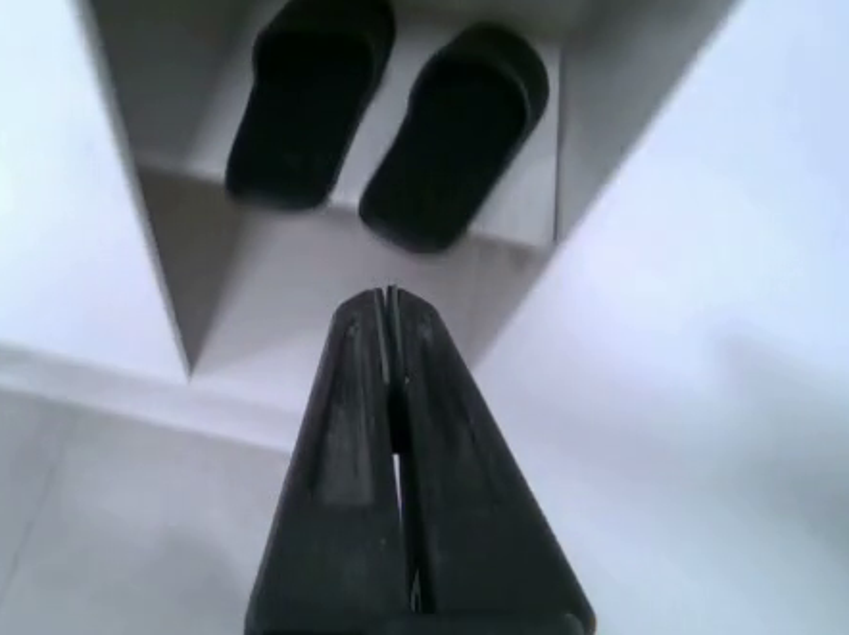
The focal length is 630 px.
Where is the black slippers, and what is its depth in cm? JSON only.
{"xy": [304, 96], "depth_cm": 49.8}
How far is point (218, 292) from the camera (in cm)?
72.2
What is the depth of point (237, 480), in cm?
80.9
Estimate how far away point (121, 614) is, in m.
0.735
